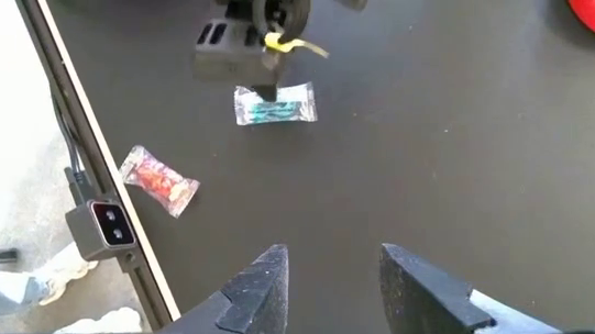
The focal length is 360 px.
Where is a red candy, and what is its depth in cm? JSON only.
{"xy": [161, 179], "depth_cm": 35.1}
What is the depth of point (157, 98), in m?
0.360
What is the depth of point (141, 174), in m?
0.352
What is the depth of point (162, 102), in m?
0.360
